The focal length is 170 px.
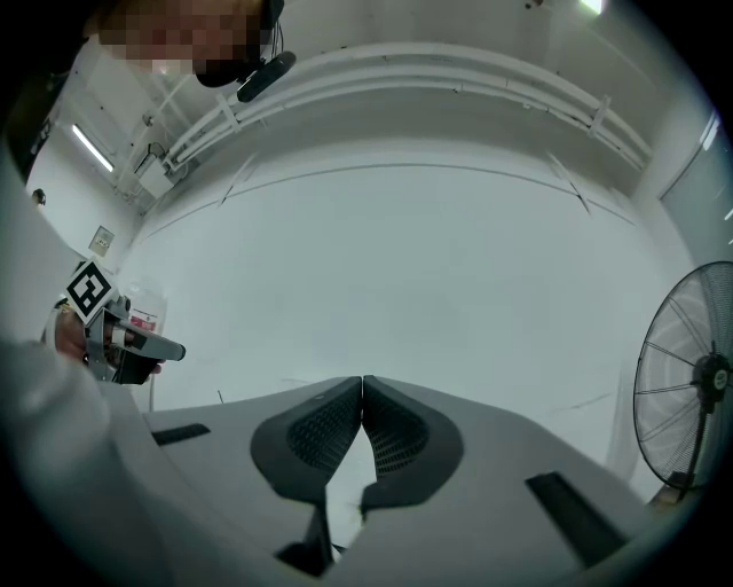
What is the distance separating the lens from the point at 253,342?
55.5cm

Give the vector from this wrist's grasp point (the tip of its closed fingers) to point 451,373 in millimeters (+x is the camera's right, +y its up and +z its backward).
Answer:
(248, -181, -333)

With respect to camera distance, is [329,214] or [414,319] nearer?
[414,319]

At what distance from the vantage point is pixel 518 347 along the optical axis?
16.83 inches

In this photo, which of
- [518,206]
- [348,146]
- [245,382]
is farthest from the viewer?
[348,146]

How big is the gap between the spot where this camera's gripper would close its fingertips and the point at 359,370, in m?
0.416

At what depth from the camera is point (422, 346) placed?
483 mm

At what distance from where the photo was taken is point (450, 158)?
0.830 m

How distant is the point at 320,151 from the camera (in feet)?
3.561

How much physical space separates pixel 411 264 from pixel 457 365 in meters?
0.359

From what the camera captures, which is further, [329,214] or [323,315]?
[329,214]

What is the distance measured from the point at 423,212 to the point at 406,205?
84 millimetres

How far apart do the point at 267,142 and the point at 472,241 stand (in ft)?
6.789

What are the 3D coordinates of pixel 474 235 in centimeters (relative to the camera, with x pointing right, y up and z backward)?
(42.6, 22.1, -60.7)

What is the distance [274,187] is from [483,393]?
4.760 feet

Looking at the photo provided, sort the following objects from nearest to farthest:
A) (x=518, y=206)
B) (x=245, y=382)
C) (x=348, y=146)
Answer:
1. (x=245, y=382)
2. (x=518, y=206)
3. (x=348, y=146)

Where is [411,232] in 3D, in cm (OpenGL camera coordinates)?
(17.5, 23.3, -65.2)

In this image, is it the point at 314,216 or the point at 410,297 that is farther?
the point at 314,216

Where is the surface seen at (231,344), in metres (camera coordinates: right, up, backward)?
(-0.529, -0.208, -0.560)

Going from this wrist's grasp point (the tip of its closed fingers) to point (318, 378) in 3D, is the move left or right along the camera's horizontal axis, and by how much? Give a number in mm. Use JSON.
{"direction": "left", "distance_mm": 141}

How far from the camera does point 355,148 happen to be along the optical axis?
1026 mm

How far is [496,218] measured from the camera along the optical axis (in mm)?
627

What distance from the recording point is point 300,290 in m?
0.615

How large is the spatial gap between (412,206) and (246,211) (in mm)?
972

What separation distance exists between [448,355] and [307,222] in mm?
779

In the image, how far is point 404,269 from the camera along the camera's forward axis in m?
0.591

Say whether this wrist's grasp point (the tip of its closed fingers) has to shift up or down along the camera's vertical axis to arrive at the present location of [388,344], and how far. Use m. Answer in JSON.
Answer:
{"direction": "down", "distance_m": 0.106}
